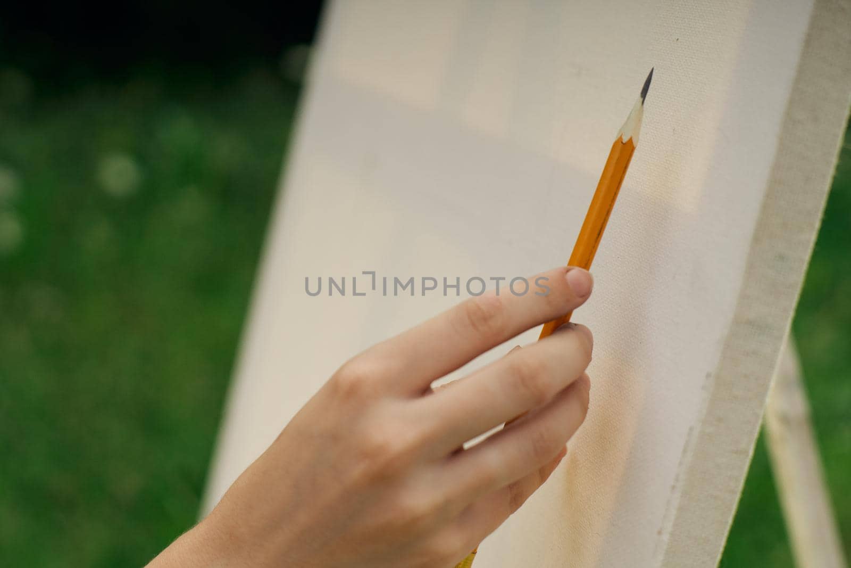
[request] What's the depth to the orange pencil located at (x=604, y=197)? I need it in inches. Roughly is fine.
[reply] Around 16 inches.
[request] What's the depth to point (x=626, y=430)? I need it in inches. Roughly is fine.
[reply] Around 17 inches.
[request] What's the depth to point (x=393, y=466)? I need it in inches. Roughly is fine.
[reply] Around 15 inches.
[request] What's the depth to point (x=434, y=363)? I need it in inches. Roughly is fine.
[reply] Around 16 inches.
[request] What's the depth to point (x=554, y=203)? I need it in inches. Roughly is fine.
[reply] Around 19 inches.
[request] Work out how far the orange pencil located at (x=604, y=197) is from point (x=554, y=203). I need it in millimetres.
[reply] Straight line: 92 millimetres.
